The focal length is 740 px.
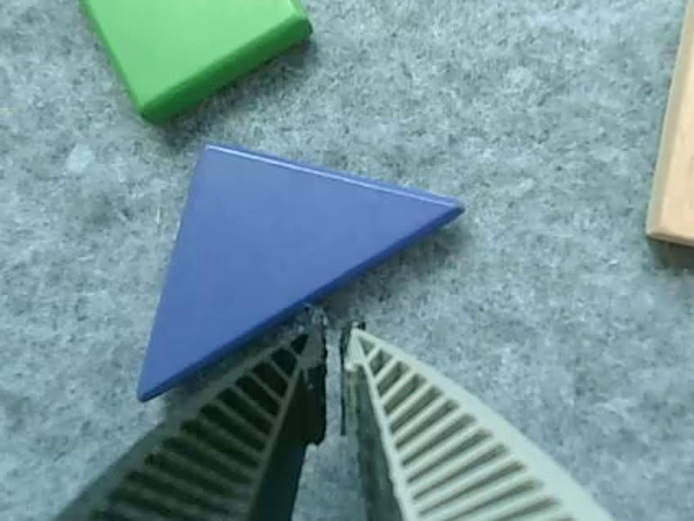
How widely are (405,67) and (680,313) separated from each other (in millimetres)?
66

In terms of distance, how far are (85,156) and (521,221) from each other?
3.27 inches

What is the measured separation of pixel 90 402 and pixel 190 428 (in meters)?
0.045

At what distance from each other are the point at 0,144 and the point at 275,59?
0.184ft

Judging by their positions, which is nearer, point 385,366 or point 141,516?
point 141,516

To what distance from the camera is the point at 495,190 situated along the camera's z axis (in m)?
0.133

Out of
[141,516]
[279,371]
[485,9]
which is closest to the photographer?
[141,516]

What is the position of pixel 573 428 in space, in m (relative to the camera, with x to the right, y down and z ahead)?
(0.039, 0.029, 0.129)

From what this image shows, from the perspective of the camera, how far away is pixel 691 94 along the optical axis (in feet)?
0.401

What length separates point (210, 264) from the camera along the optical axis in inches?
5.07

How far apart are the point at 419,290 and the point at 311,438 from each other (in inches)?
1.30

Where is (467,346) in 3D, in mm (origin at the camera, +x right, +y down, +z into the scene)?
(21, 15, 132)

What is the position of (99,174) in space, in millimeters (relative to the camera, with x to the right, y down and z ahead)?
(-47, -16, 142)

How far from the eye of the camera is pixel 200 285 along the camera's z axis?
0.129m

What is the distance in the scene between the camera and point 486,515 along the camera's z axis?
8.5 centimetres

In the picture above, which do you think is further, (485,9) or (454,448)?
(485,9)

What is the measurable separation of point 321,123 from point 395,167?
0.016 meters

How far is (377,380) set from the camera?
10.9 cm

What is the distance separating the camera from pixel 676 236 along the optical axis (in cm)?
12.2

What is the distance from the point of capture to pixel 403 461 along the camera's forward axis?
9.3 cm

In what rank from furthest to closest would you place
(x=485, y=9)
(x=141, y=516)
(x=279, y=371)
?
(x=485, y=9)
(x=279, y=371)
(x=141, y=516)

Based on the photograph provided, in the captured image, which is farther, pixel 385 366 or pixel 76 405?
pixel 76 405

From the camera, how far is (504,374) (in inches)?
5.16
